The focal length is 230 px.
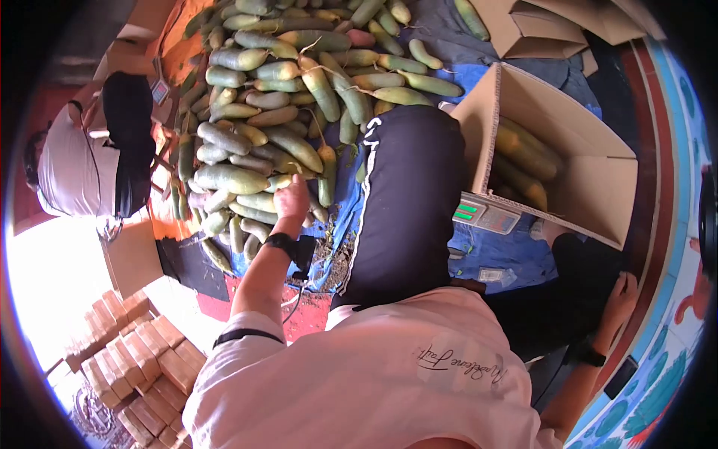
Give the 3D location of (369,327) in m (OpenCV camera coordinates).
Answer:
(0.005, 0.111, 0.229)

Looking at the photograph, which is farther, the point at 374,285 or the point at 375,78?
the point at 375,78

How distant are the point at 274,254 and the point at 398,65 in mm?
615

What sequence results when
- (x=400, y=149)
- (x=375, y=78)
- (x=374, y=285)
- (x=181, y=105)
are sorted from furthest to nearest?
(x=181, y=105) > (x=375, y=78) > (x=374, y=285) > (x=400, y=149)

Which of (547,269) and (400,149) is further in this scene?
(547,269)

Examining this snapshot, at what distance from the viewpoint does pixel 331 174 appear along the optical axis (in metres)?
0.667

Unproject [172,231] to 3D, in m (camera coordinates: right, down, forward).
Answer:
(-0.949, 0.041, 0.843)

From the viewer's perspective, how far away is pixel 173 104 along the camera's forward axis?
0.684m

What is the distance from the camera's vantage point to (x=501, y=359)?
7.85 inches

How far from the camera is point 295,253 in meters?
0.443

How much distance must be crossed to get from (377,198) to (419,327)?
0.156m

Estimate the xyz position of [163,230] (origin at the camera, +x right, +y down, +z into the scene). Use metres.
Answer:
(-1.027, 0.033, 0.841)

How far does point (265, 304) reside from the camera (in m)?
0.314

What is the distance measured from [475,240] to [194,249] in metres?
1.159

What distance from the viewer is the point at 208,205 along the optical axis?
2.089 feet

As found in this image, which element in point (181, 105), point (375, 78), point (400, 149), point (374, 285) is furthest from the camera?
point (181, 105)

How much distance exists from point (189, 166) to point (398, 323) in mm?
801

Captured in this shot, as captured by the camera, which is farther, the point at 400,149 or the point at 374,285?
the point at 374,285

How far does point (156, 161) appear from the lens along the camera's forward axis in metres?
0.674

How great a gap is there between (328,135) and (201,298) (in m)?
1.023

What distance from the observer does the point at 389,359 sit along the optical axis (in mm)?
202

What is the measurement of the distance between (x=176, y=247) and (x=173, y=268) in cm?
15.4

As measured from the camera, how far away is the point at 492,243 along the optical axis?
688 mm
